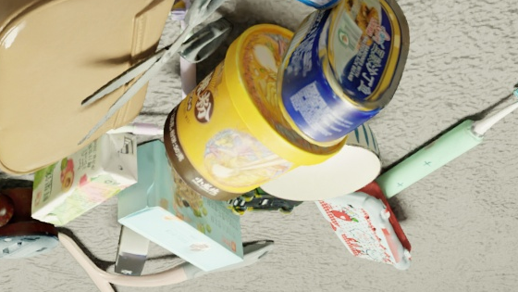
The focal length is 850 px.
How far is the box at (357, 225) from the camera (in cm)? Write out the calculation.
Edge pixels: (362, 188), (404, 270)
Real span ≈ 10.2 cm
Span in the image = sqrt((404 - 362)^2 + (270 - 188)^2) = 92 px
Depth = focal length * real span / span in the image = 850 * 10.2 / 92 = 94.2 cm
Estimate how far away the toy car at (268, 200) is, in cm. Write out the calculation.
Edge pixels: (228, 204), (301, 203)
Real span ≈ 7.7 cm
Span in the image = sqrt((301 - 228)^2 + (204 - 203)^2) = 73 px
Depth = focal length * real span / span in the image = 850 * 7.7 / 73 = 89.7 cm
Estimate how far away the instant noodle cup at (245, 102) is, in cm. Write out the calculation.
Edge pixels: (290, 30), (201, 193)
Real span ≈ 15.1 cm
Span in the image = sqrt((290 - 201)^2 + (193 - 30)^2) = 186 px
Depth = focal length * real span / span in the image = 850 * 15.1 / 186 = 69.0 cm
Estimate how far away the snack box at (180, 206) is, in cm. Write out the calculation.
Edge pixels: (119, 192), (242, 261)
Real span ≈ 14.4 cm
Span in the image = sqrt((242 - 119)^2 + (261 - 192)^2) = 141 px
Depth = focal length * real span / span in the image = 850 * 14.4 / 141 = 86.8 cm
